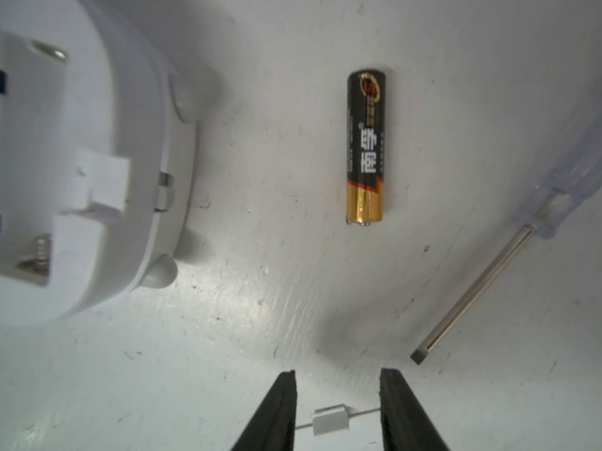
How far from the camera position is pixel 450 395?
0.112 metres

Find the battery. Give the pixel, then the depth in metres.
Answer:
[365,149], 0.091 metres

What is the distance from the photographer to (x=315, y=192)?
10.5 centimetres

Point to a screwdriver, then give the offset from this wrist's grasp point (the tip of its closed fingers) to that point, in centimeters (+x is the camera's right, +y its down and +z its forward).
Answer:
(529, 233), offset (8.8, -5.1, 0.6)

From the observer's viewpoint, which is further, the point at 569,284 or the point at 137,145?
the point at 569,284

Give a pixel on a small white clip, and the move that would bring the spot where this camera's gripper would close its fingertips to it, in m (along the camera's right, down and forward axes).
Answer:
(327, 423), offset (0.004, 0.034, 0.023)

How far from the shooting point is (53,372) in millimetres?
122

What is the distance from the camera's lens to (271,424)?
6.4 centimetres

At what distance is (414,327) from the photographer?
0.109m

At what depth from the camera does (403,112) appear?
98 millimetres

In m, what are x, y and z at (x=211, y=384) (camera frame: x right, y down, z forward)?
(-0.041, 0.070, 0.119)

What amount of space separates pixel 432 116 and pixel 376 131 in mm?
28

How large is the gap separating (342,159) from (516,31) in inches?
3.14

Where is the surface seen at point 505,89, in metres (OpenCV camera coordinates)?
(0.081, -0.050, 0.095)

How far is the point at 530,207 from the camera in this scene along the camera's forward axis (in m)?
0.099

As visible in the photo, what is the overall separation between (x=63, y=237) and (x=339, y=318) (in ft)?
0.320

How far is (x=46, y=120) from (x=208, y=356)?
107 mm

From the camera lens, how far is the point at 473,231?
0.335ft

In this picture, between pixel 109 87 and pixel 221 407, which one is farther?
pixel 221 407

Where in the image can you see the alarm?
(60, 156)
